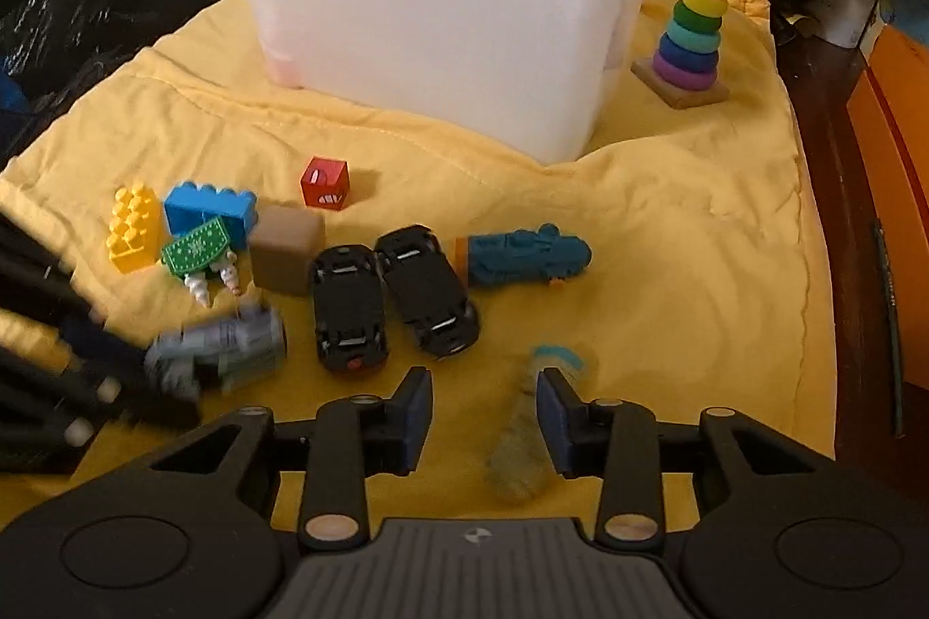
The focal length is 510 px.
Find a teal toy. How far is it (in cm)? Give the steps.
Pixel: (525, 256)
Edges: (454, 266), (589, 246)
Size in pixels = sqrt((589 - 454)^2 + (266 - 246)^2) = 136 px
True size: about 6.3 cm
Distance = focal length * true size / size in pixels = 510 * 6.3 / 136 = 23.6 cm
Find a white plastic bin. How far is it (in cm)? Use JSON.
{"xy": [442, 20], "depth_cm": 23.9}
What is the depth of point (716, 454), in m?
0.07
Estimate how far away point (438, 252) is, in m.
0.23
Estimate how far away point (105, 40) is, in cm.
60.9
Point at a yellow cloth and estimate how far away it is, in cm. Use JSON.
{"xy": [682, 239], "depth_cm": 25.1}
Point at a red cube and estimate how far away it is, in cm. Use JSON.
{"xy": [325, 184], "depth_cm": 25.2}
